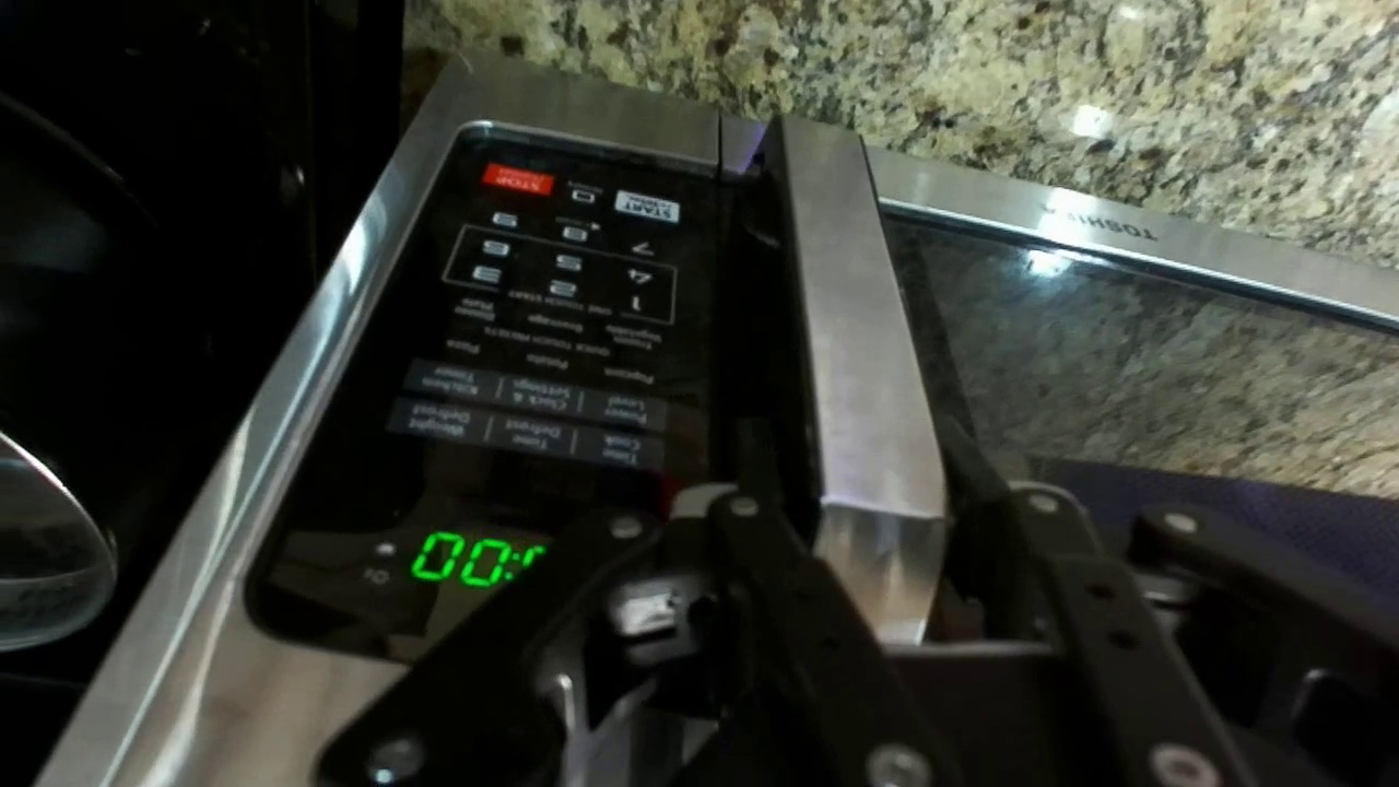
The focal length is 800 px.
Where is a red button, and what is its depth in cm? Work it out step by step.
Location: (503, 176)
Edge pixels: (485, 172), (552, 186)
Size in pixels = sqrt((552 - 485)**2 + (186 - 172)**2) = 68 px
Actual size ~ 2.2 cm
Depth = focal length * actual size / size in pixels = 800 * 2.2 / 68 = 25.9 cm
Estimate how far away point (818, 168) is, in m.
0.21
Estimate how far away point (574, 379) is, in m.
0.21
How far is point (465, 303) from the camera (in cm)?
21.7
